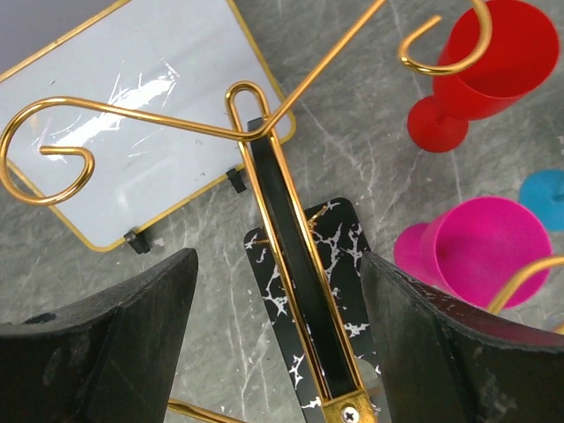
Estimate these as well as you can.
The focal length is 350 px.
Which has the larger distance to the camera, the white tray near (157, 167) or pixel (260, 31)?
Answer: Pixel (260, 31)
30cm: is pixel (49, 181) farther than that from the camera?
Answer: Yes
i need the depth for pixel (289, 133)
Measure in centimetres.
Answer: Roughly 42.3cm
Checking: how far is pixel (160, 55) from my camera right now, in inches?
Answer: Roughly 14.3in
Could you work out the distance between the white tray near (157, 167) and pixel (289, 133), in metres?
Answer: Roughly 0.163m
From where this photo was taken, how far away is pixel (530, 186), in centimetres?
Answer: Roughly 40.9cm
